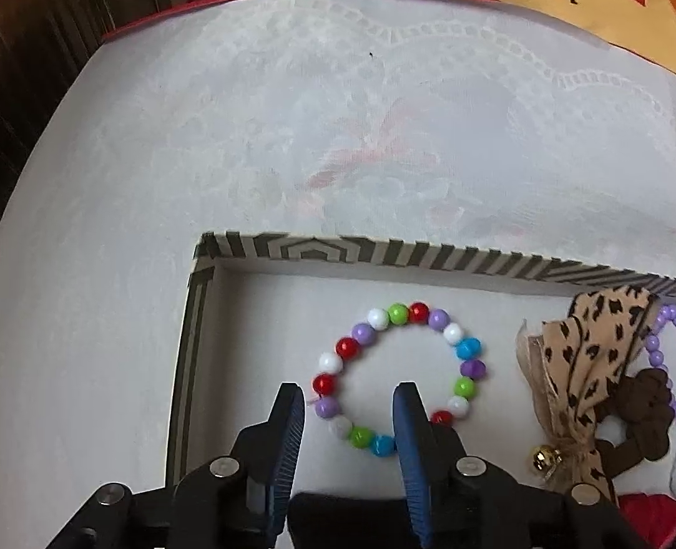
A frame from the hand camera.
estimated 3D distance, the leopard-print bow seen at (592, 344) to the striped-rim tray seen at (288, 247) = 132 millimeters
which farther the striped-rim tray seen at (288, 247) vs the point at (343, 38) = The point at (343, 38)
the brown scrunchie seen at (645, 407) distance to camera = 137 millimeters
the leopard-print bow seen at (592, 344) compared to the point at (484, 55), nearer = The leopard-print bow seen at (592, 344)
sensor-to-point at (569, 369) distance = 138 millimeters
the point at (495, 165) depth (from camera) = 184 millimeters
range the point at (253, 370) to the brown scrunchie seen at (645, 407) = 191 millimeters
